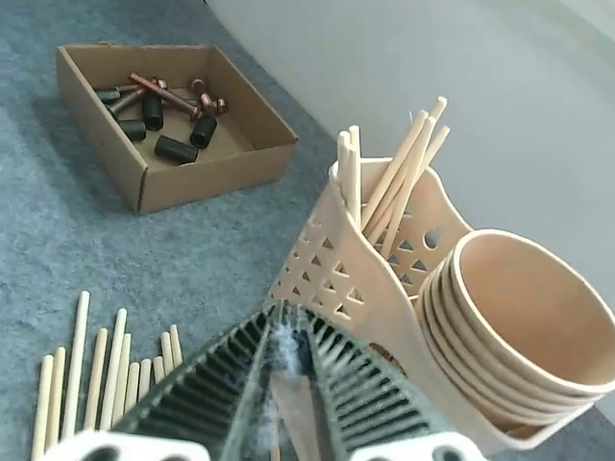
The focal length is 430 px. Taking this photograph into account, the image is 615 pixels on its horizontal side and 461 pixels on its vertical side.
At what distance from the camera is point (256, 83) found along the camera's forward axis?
21.02 inches

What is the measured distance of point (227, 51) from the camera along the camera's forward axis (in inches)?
21.83

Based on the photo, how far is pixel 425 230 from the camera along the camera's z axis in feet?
0.835

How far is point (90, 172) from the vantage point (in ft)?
1.142

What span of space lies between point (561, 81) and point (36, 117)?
43.4cm

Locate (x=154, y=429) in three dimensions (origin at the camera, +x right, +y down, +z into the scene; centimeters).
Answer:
(-3.0, 3.6, 7.9)

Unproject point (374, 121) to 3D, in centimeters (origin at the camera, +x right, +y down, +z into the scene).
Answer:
(6.2, -12.3, 48.6)

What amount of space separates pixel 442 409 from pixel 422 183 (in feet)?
0.419

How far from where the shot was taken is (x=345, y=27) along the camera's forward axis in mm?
475

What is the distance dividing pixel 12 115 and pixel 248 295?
24.4 cm

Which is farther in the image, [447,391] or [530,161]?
[530,161]

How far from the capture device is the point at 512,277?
20.0 centimetres

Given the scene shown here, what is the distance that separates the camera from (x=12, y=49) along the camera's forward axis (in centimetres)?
40.1

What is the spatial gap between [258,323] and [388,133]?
0.399m

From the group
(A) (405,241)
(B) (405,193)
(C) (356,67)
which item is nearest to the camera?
(B) (405,193)

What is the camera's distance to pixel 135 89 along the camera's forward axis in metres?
0.402

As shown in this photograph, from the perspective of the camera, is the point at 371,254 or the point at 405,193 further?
the point at 405,193

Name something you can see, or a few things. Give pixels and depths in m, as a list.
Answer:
- basket (336, 260): 0.213 m
- box (222, 168): 0.356 m
